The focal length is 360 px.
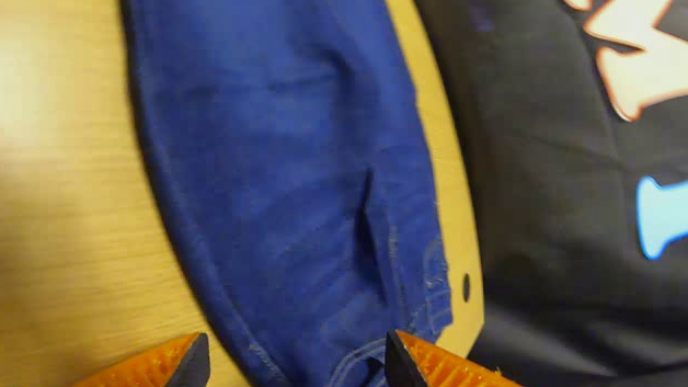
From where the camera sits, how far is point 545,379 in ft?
2.30

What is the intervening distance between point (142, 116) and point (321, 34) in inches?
7.73

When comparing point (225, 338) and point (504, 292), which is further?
point (504, 292)

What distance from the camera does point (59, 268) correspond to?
0.10 metres

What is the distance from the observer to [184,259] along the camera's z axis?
157mm

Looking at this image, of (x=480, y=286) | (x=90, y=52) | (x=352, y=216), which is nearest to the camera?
(x=90, y=52)

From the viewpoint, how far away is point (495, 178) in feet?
2.29

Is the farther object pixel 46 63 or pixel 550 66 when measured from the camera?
pixel 550 66

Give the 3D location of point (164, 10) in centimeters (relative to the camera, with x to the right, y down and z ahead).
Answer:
(-9.7, -11.8, 15.4)

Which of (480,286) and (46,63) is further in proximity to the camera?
(480,286)

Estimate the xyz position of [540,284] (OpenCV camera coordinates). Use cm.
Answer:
(45.0, 23.0, 68.4)

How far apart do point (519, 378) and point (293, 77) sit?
98.3 cm

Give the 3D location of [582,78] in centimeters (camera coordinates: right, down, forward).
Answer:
(47.9, -25.0, 54.4)

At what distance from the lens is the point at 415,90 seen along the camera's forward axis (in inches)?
21.39

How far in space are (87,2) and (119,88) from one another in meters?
0.06

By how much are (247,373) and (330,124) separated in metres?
0.22

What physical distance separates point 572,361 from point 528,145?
62.3 centimetres

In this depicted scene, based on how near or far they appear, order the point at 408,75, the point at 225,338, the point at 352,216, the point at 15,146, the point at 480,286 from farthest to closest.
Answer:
the point at 480,286
the point at 408,75
the point at 352,216
the point at 225,338
the point at 15,146

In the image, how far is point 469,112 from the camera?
700 millimetres

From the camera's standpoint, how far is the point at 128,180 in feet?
0.45

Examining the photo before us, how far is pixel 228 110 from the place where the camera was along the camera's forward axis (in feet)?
0.63

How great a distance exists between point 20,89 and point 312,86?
0.21 m

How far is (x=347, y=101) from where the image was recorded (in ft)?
1.01
